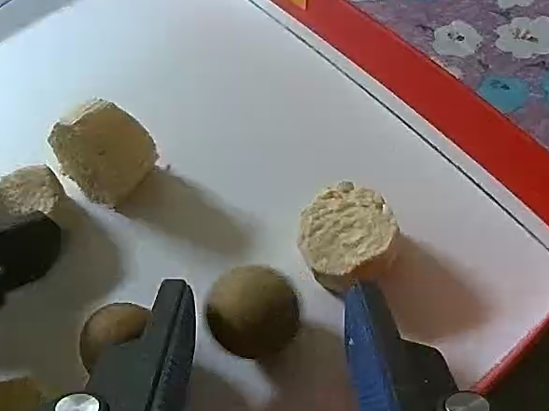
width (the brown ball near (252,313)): 2.1 cm
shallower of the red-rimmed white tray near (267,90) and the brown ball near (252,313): the brown ball
